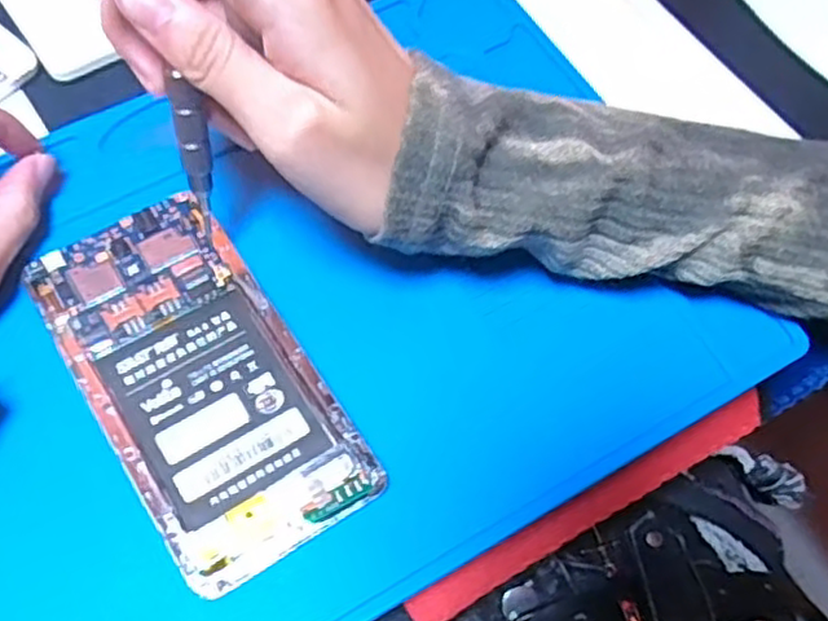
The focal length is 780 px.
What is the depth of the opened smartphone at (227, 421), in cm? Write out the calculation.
Edges: (103, 230), (297, 550)
Actual size across the view ≈ 12.9 cm
Size in pixels = √((297 - 103)² + (550 - 230)²) = 374 px
Depth = focal length · actual size / size in pixels = 780 · 12.9 / 374 = 26.9 cm
